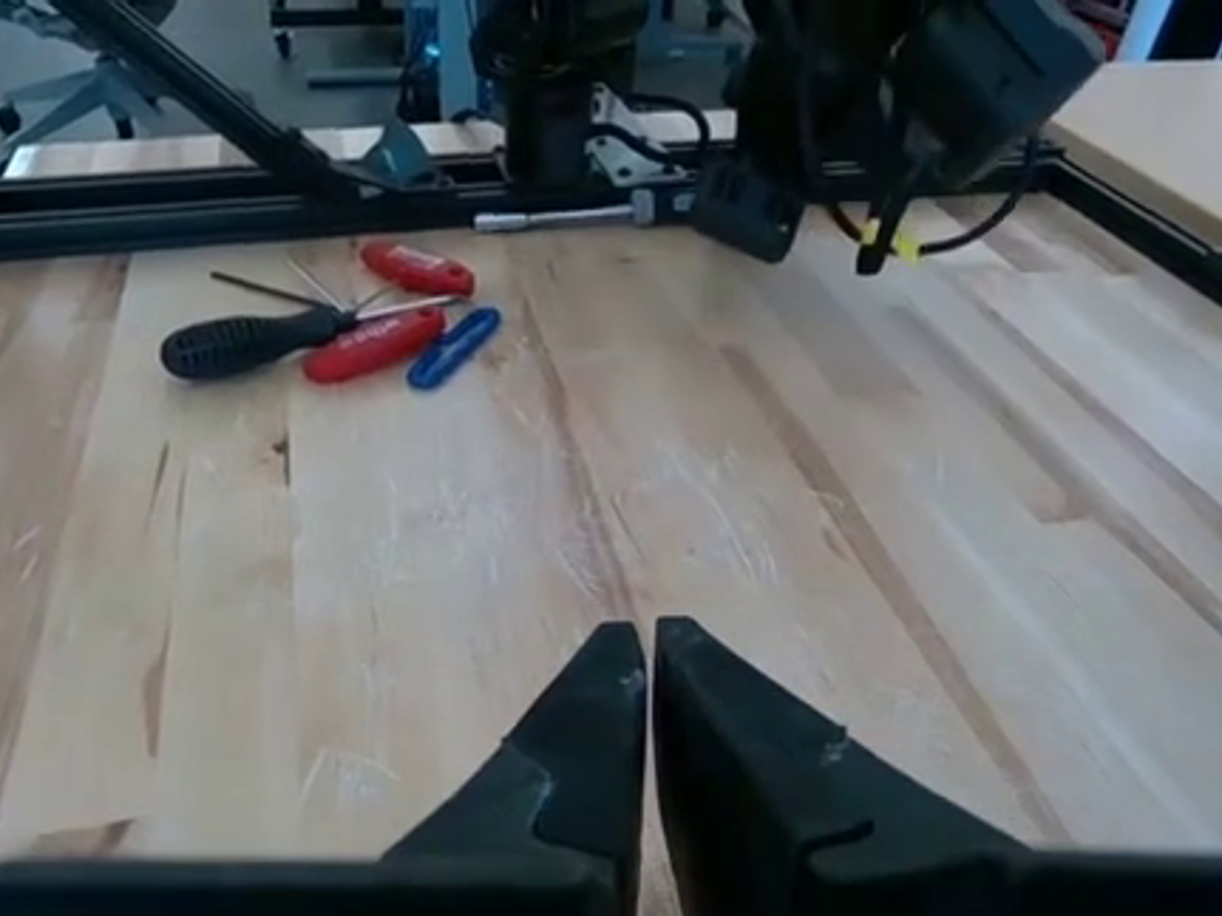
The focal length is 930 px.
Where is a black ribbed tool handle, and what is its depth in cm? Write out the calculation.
Pixel: (216, 350)
Edge pixels: (162, 360), (351, 322)
Size in pixels = √((351 - 162)² + (360 - 322)²) = 193 px
Physical size ≈ 9.1 cm
Distance = focal length × physical size / size in pixels = 930 × 9.1 / 193 = 43.8 cm
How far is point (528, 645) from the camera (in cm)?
33.0
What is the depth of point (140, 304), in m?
0.498
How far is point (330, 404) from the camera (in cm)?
43.4
